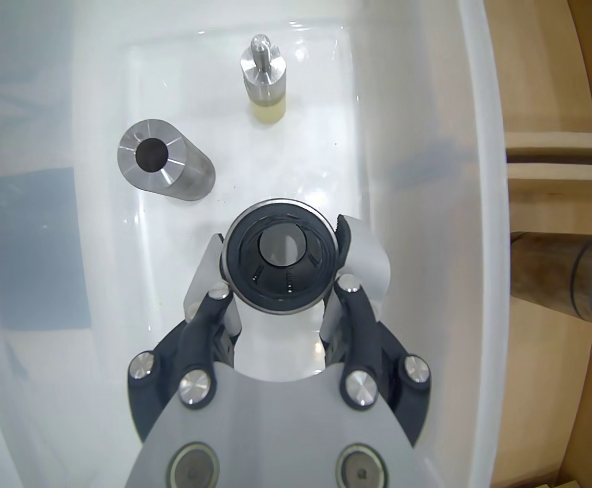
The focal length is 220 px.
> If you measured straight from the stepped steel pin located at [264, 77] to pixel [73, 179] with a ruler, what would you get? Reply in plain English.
About 0.164 m, straight-line.
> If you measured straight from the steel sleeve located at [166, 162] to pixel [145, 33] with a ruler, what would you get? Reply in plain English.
About 0.126 m, straight-line.
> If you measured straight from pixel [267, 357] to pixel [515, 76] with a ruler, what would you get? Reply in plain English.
About 0.299 m, straight-line.
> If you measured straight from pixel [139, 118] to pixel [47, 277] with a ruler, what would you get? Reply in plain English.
About 0.145 m, straight-line.
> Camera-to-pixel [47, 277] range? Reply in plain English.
Pixel [47, 277] sits about 0.166 m away.
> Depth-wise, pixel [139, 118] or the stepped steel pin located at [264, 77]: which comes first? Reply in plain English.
Should be the stepped steel pin located at [264, 77].
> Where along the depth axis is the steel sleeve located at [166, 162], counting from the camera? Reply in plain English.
About 0.119 m.
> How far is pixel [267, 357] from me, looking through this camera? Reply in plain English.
About 0.173 m.
